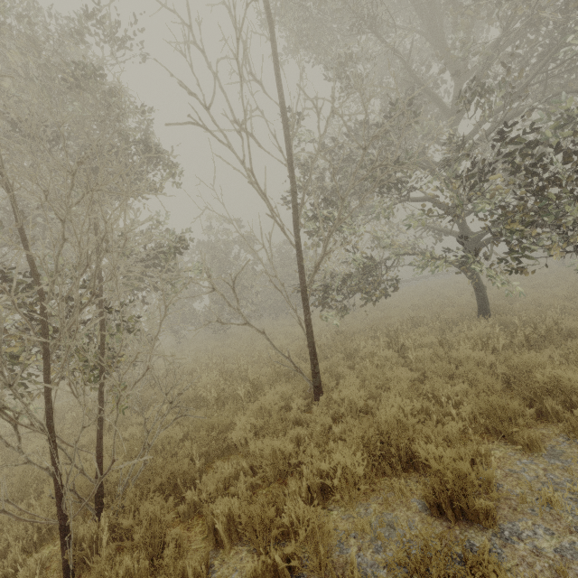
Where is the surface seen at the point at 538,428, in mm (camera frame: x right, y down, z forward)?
(3851, 2152, 4457)

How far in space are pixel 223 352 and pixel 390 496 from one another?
970 cm

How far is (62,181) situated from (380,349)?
9.31 meters

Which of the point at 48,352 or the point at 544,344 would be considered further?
the point at 544,344

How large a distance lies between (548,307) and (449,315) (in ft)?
9.75

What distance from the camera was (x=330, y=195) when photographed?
9.94 meters

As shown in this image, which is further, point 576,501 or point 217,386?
point 217,386

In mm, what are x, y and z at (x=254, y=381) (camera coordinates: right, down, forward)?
(-888, 2365, 7383)

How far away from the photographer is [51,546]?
400cm

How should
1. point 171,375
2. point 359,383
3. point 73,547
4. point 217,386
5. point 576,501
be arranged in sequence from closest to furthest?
point 576,501
point 73,547
point 359,383
point 217,386
point 171,375

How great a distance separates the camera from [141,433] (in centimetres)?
652

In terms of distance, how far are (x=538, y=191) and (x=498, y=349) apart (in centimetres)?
384

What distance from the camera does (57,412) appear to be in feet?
26.6

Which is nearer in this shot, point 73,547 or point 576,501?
point 576,501

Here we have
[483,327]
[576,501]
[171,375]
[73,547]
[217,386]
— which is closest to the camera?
[576,501]

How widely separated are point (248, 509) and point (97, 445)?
101 inches

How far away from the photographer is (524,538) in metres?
2.76

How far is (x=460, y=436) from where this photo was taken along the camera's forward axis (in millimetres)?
4402

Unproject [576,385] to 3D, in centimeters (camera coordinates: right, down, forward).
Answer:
(454, 152, 456)

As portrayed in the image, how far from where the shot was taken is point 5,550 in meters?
3.87

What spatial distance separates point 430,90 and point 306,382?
10615mm

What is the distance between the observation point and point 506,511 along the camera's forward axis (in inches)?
121

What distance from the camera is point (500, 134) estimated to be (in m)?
5.30
